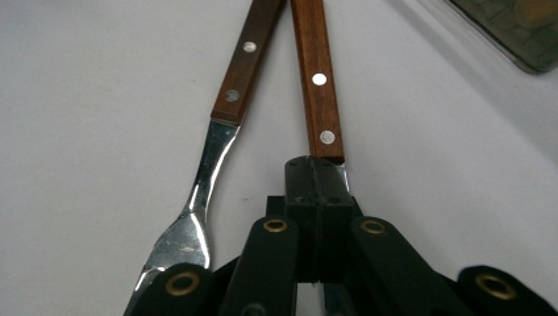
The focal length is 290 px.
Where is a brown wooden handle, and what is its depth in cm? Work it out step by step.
Location: (249, 55)
Opposite edges: (233, 54), (261, 64)
Apparent size = √((261 − 233)² + (64 − 54)²) = 30 px
Actual size ≈ 1.3 cm
Depth = focal length × actual size ÷ apparent size = 290 × 1.3 ÷ 30 = 12.6 cm
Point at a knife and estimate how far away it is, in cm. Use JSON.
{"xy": [183, 246], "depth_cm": 10.3}
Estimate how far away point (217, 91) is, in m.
0.130
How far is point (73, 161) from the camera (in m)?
0.115
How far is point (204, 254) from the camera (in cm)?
10.3
